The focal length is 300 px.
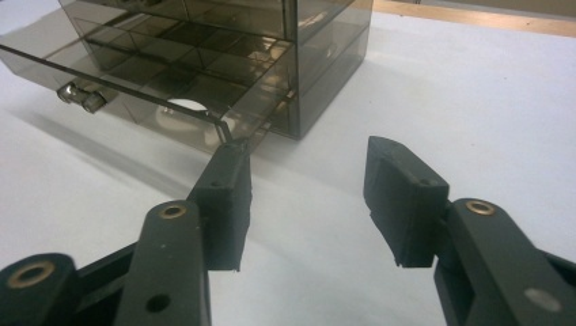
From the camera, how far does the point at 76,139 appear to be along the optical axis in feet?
0.746

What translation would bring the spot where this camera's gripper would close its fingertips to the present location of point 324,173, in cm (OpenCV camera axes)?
(1.5, 0.0, 7.9)

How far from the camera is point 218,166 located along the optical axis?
8.5 cm

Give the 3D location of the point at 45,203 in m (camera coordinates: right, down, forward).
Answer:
(-0.155, 0.026, 0.187)

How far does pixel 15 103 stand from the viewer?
0.266 metres

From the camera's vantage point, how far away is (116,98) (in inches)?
6.61

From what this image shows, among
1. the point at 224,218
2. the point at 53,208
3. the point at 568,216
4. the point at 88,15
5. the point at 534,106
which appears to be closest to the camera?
the point at 224,218

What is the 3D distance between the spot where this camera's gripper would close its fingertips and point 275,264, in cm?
6.3

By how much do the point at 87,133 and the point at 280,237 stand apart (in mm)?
180

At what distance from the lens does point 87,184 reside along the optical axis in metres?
0.196

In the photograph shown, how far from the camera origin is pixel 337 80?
235 millimetres

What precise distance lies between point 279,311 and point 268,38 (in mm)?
144

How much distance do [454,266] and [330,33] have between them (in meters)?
0.164

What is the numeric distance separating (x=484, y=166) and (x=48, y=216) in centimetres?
27.5

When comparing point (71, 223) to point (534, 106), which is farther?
point (534, 106)

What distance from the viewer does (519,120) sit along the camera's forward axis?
0.215 meters

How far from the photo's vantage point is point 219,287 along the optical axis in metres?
0.146

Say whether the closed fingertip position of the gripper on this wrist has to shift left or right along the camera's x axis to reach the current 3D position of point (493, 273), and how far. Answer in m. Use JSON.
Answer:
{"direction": "right", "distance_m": 0.027}

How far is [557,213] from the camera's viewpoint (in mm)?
163

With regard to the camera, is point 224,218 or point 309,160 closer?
point 224,218

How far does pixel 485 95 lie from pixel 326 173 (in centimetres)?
15.4

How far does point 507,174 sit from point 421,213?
0.489 feet

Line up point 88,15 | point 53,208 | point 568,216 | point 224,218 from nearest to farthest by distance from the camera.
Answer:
1. point 224,218
2. point 568,216
3. point 53,208
4. point 88,15

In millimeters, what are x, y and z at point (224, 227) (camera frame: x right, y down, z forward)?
(-16, 17, 76)

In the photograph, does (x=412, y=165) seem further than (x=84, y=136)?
No

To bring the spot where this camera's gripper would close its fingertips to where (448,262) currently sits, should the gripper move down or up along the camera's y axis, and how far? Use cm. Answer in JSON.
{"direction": "down", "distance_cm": 1.8}

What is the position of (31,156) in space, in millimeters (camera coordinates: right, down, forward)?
(-189, -4, 217)
